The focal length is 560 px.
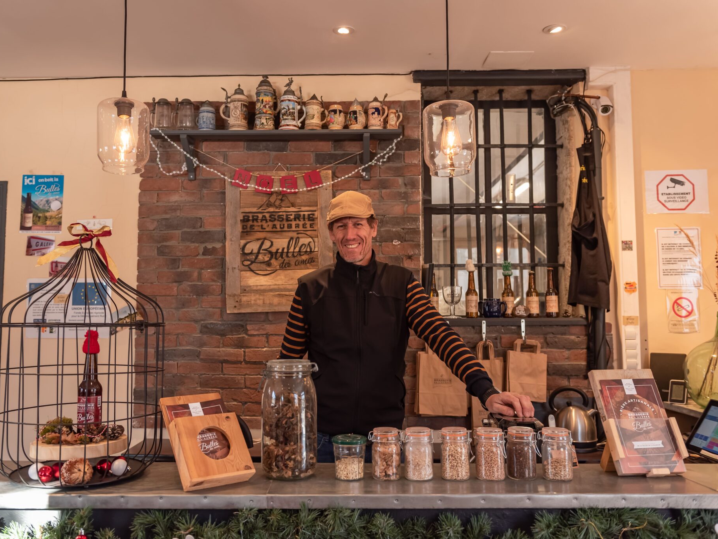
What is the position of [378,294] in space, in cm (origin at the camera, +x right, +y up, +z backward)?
(7, -9, -202)

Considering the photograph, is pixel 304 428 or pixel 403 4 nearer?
pixel 304 428

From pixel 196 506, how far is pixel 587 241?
8.48 feet

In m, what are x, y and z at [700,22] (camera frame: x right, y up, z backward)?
(1.64, 1.19, -2.71)

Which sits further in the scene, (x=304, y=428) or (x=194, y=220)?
(x=194, y=220)

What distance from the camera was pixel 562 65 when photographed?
3.19 m

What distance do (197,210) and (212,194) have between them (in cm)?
13

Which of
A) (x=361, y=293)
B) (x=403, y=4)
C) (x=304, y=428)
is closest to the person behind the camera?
(x=304, y=428)

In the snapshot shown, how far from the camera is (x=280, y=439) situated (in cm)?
134

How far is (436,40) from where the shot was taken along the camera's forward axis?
113 inches

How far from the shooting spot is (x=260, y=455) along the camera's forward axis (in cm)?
223

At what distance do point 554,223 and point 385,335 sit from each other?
1970mm

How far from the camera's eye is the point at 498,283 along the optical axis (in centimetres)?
350

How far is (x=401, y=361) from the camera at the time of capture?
80.9 inches

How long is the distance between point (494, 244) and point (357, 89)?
4.15 feet

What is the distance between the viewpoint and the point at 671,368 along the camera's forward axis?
3.06m

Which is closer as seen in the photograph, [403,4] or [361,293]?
[361,293]

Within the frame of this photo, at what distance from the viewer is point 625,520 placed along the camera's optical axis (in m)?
1.23

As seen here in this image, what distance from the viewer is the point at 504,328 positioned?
125 inches

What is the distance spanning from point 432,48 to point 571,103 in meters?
0.91

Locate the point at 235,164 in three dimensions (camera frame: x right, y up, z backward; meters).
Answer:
(-0.71, 0.60, -3.24)

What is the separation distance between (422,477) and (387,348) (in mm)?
684

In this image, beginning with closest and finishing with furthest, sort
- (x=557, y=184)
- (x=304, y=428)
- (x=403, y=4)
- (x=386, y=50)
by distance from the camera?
(x=304, y=428), (x=403, y=4), (x=386, y=50), (x=557, y=184)
